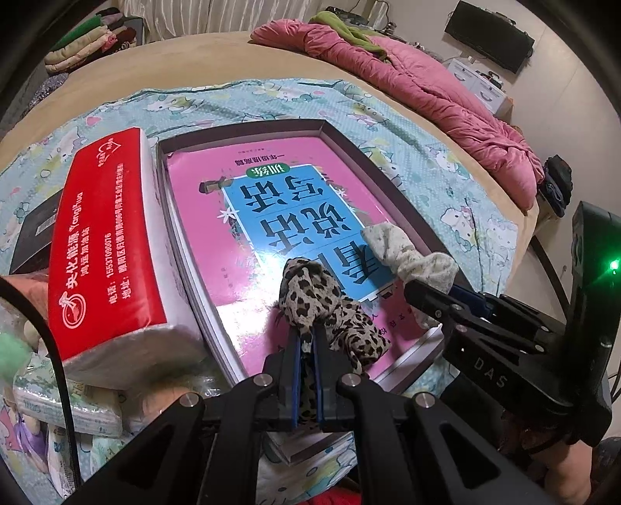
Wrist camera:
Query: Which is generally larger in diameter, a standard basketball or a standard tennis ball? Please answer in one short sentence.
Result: A standard basketball is larger in diameter than a standard tennis ball.
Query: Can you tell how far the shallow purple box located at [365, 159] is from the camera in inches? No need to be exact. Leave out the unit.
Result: 10
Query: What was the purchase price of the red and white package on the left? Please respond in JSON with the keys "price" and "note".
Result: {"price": null, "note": "The purchase price cannot be determined from the photograph."}
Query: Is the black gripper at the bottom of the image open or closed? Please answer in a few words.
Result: Closed, or nearly so.
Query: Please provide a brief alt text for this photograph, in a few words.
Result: Robotic gripper above items on a bed
